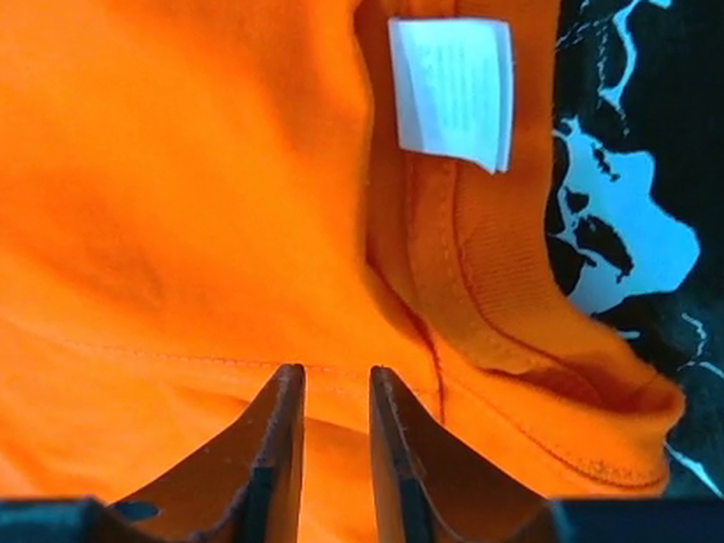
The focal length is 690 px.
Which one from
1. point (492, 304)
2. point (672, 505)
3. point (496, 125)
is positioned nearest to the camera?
point (672, 505)

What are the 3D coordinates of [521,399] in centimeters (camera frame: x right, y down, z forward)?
(3.5, 2.8, 15.2)

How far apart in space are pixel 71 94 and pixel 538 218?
114 mm

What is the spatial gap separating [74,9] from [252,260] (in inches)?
2.71

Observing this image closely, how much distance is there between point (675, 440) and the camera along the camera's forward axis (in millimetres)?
154

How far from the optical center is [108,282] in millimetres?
187

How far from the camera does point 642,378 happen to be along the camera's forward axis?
0.143 meters

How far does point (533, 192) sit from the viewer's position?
0.137 m

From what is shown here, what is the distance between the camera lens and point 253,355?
7.30 inches

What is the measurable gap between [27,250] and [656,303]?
0.163 metres

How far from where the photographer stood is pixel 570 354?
0.470 ft

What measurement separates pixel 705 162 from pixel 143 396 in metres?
0.193

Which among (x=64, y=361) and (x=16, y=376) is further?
(x=16, y=376)

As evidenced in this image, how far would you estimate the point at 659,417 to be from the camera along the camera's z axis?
14.0 cm

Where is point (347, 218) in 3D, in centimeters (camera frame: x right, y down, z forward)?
(-0.3, -1.1, 14.5)

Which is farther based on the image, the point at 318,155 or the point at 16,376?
the point at 16,376

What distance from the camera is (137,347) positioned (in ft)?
0.625

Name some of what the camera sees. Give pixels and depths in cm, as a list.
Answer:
- cloth (90, 125): 17.1 cm
- collar (477, 264): 14.4 cm
